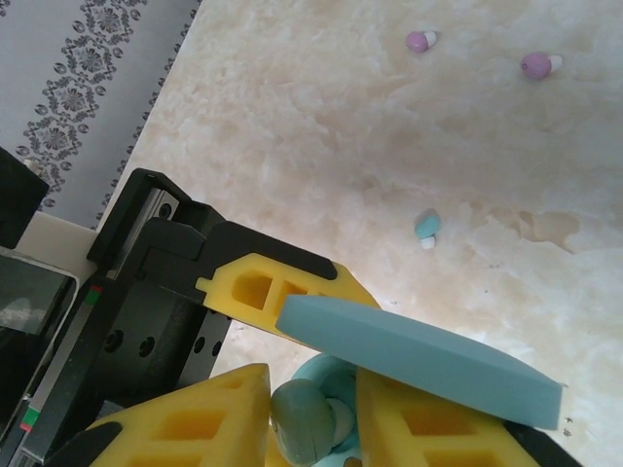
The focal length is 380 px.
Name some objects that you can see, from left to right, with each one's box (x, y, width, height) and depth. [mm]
1. teal mushroom toy: [271, 378, 84, 89]; 88 mm
2. light blue bowl: [292, 354, 69, 113]; 102 mm
3. purple mushroom toy: [405, 31, 32, 23]; 346 mm
4. purple mushroom toy: [521, 53, 42, 27]; 292 mm

